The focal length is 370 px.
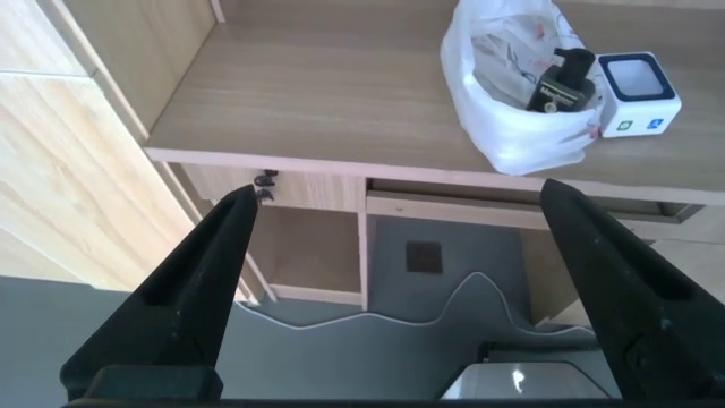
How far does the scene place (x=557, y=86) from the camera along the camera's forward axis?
1.494ft

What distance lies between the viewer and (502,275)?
3.804ft

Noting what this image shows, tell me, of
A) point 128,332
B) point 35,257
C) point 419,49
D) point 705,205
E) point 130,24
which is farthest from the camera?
point 35,257

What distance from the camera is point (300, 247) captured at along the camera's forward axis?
107.8 centimetres

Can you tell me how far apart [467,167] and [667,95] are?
0.943ft

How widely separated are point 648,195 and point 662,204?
0.11m

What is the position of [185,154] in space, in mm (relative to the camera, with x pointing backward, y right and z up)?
(-525, -243, 81)

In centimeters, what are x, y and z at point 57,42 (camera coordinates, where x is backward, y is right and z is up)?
(-40.2, -32.3, 18.3)

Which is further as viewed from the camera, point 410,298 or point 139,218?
point 410,298

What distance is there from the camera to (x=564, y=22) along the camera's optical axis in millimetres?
543

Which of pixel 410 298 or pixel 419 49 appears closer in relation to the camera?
pixel 419 49

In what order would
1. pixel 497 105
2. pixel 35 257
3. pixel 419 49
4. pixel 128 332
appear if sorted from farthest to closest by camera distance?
1. pixel 35 257
2. pixel 419 49
3. pixel 497 105
4. pixel 128 332

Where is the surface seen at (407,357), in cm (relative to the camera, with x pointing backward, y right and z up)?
(-102.6, 12.7, -39.1)

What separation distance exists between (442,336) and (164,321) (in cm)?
106.5

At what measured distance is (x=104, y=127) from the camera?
504 millimetres

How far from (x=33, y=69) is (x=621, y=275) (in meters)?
0.59

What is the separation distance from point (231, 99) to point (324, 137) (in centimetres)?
16.8

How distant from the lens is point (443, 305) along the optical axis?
110.8 cm

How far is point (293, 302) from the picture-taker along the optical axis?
1118 mm

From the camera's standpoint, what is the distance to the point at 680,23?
2.303ft

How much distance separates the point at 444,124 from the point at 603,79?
0.735 feet

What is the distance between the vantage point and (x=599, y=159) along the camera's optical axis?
51.3 centimetres

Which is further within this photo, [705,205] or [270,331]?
[270,331]
